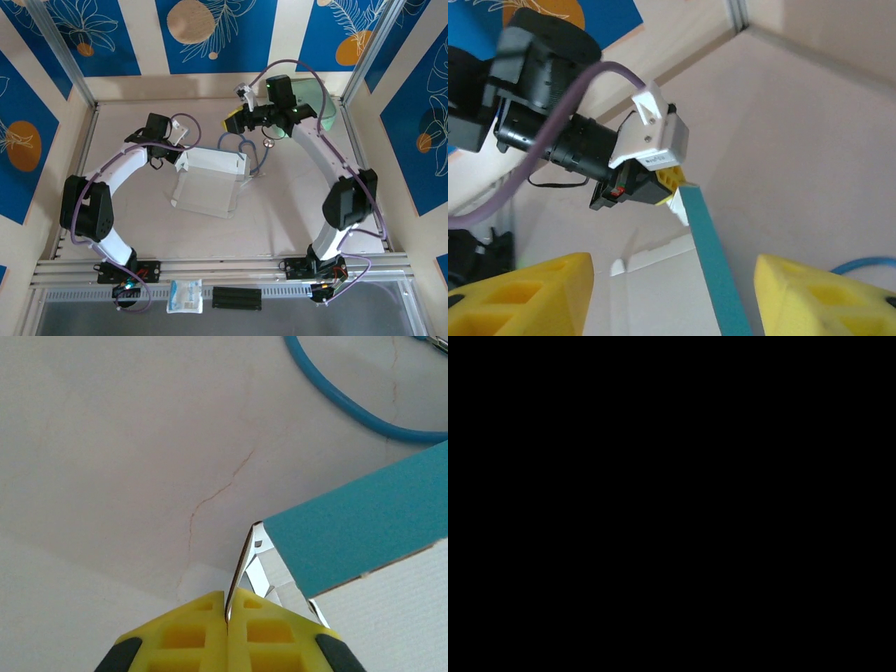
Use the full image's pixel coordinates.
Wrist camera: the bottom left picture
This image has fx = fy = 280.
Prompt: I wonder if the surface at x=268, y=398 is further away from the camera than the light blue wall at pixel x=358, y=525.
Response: Yep

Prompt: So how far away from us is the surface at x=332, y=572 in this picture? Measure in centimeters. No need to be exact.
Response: Roughly 6 centimeters from the viewpoint.

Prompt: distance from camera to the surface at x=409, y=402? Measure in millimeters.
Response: Roughly 214 millimeters.

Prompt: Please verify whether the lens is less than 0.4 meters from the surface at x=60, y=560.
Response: Yep

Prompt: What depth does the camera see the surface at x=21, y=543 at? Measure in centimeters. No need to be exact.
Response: Its depth is about 21 centimeters.

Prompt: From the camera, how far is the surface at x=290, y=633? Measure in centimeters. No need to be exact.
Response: The camera is 7 centimeters from the surface at x=290, y=633.

